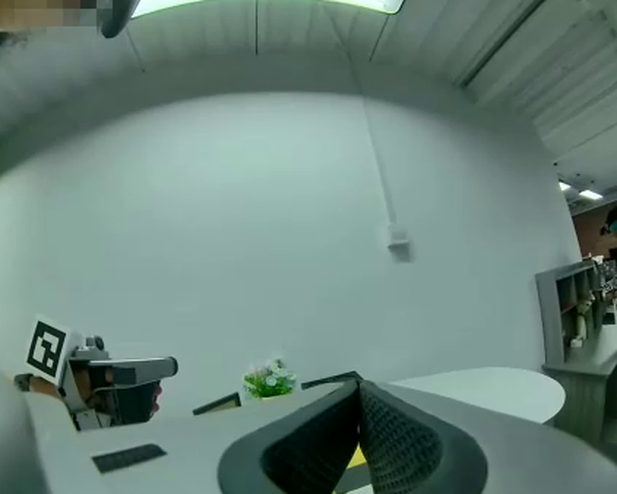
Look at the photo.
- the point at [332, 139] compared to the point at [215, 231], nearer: the point at [215, 231]
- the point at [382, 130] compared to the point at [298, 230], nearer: the point at [298, 230]
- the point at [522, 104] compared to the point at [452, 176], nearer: the point at [452, 176]
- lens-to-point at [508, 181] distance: 44.2 inches
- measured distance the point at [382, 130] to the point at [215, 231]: 37.4 inches
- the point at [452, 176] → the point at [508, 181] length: 21.8 inches
